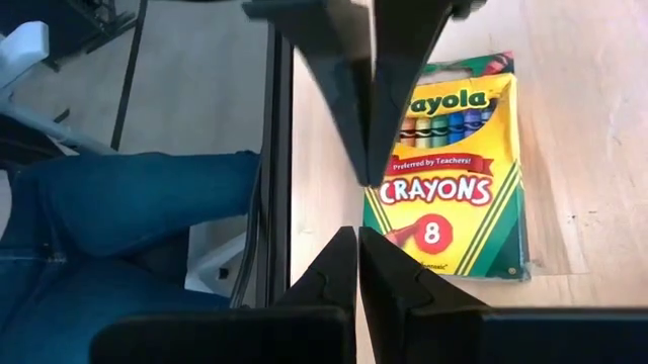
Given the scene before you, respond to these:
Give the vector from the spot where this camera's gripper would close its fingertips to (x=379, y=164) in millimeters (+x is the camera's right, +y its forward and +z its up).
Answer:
(9, 19, 26)

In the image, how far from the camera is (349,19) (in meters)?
0.114

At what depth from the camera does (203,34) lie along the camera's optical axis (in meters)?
1.633

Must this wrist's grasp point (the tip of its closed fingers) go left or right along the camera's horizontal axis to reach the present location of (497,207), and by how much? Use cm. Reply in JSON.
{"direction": "right", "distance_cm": 6.1}

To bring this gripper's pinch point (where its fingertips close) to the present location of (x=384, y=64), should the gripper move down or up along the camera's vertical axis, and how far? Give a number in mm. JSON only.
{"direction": "up", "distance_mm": 57}

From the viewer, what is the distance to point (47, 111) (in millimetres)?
2073

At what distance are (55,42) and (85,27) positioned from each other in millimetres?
254

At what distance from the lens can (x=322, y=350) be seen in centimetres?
3.7

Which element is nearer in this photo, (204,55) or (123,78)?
(204,55)

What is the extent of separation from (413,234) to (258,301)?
0.094 meters

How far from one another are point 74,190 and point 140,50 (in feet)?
5.239

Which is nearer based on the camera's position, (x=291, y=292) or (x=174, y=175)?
(x=291, y=292)

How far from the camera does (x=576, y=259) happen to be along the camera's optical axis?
0.441ft

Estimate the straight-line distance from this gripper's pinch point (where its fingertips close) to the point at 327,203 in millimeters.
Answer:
78

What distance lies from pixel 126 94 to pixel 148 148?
44.4 centimetres

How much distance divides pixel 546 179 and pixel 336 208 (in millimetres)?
102

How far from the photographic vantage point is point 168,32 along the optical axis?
5.800 feet

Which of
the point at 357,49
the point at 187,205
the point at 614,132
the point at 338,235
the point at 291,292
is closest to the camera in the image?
the point at 291,292

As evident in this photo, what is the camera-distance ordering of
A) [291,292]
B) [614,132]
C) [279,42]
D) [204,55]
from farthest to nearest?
[204,55] → [279,42] → [614,132] → [291,292]

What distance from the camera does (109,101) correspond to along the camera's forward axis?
1803 millimetres

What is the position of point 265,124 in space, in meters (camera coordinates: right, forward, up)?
(-0.043, 0.222, 0.039)

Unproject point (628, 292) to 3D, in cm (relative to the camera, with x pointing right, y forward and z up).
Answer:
(11.5, 12.5, -4.3)

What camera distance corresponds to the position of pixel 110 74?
1.888 m

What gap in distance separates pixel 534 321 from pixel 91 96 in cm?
239.9

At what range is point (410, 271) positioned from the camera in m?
0.072

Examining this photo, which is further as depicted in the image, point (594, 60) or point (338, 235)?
point (594, 60)

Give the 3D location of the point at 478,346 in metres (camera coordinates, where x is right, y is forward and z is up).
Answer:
(0.017, 0.037, -0.019)
